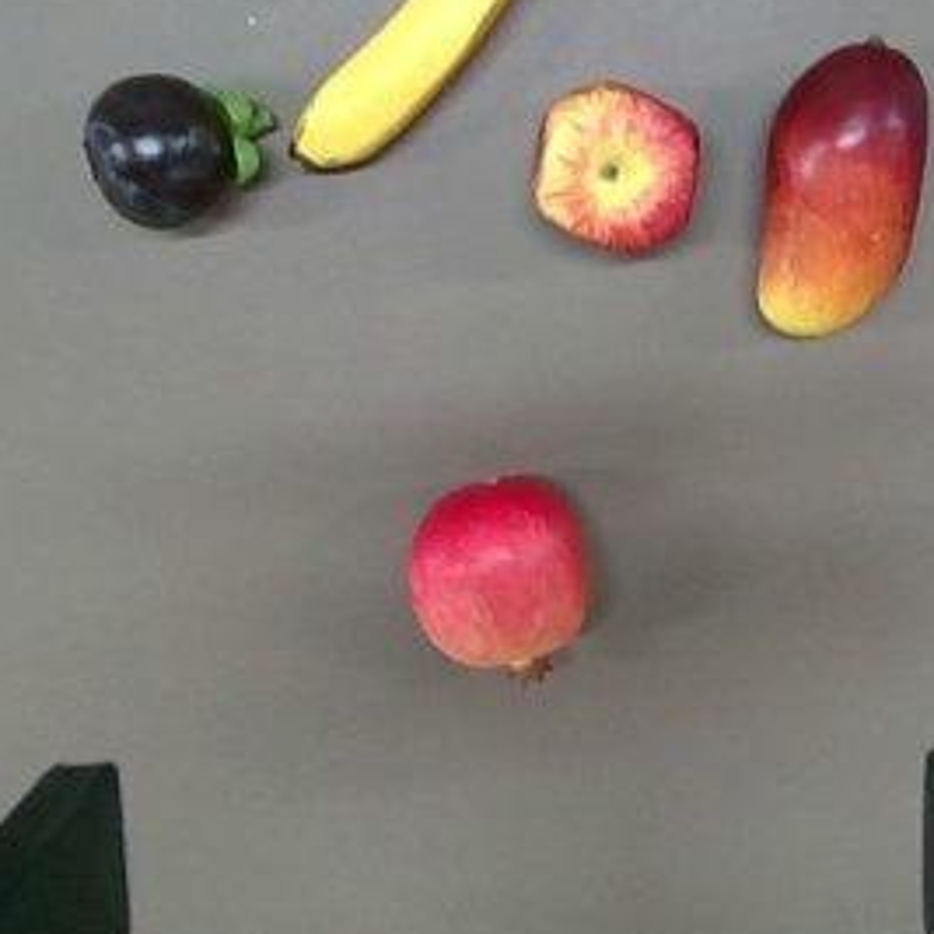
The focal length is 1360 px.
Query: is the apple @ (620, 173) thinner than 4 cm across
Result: No.
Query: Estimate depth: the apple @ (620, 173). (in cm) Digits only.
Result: 52.1
